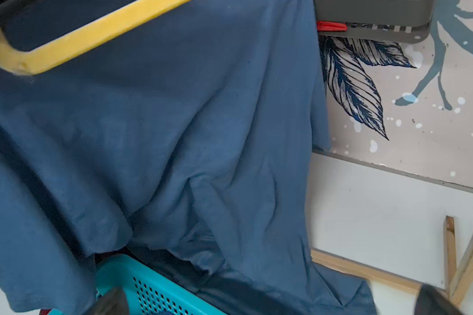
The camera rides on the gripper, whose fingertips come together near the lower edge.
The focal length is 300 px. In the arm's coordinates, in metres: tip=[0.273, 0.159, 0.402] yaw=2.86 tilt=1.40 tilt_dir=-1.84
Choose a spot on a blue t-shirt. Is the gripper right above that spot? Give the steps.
Blue t-shirt: at (147, 149)
Going straight down, the gripper lands: below the picture
Error right in the picture ≈ -0.154 m
Error up in the picture ≈ 0.229 m
Picture right, in the arm's axes = (cos(yaw), sin(yaw)) = (cos(2.86), sin(2.86)) = (-0.961, 0.278)
Picture up, in the arm's axes = (-sin(yaw), cos(yaw)) = (-0.278, -0.961)
Move = error right * picture right + error up * picture up = -0.154 * (-0.961, 0.278) + 0.229 * (-0.278, -0.961) = (0.084, -0.263) m
Target = tip + move = (0.273, 0.159) + (0.084, -0.263) = (0.357, -0.104) m
Length of the move = sqrt(0.084^2 + (-0.263)^2) = 0.276 m
Lined up (within 0.02 m)? 0.276 >= 0.02, so no
